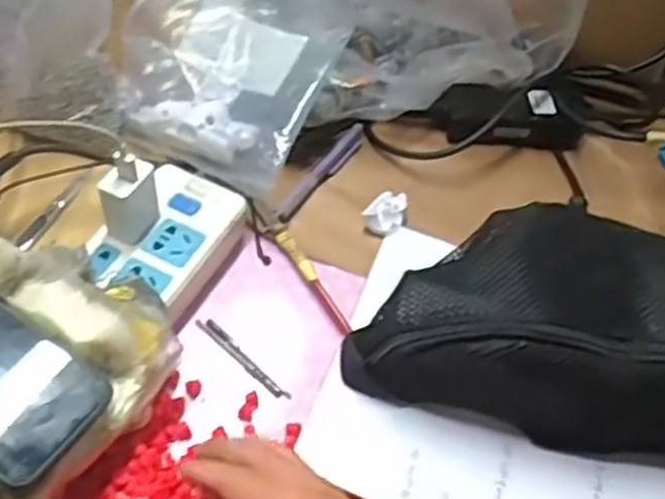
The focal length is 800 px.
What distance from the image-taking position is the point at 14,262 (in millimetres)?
461

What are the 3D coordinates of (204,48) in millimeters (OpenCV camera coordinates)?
(-110, -173, 679)

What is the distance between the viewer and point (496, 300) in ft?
1.681

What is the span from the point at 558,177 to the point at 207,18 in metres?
0.337

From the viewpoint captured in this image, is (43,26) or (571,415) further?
(43,26)

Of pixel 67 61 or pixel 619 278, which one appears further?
pixel 67 61

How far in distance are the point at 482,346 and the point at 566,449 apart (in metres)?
0.094

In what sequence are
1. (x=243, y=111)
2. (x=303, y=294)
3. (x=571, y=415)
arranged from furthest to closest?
(x=243, y=111) > (x=303, y=294) > (x=571, y=415)

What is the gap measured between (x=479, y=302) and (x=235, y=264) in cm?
19.2

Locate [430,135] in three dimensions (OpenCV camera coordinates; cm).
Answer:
(9.1, -10.6, 74.8)

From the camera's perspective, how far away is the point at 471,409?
0.533 m

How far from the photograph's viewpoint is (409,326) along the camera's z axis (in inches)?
20.11

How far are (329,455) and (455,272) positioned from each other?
5.64 inches

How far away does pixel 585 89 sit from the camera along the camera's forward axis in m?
0.783

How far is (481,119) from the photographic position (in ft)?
2.307

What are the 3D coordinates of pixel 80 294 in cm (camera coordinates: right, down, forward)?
(-14.8, 2.6, 46.9)

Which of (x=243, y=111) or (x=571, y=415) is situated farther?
(x=243, y=111)

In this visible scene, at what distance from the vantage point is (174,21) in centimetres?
70.3

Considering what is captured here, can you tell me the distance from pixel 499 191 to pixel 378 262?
0.143m

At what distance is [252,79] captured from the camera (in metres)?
0.664

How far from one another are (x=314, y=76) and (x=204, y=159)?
111 millimetres

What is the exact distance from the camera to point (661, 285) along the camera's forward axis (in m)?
0.535

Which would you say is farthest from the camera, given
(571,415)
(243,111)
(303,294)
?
(243,111)
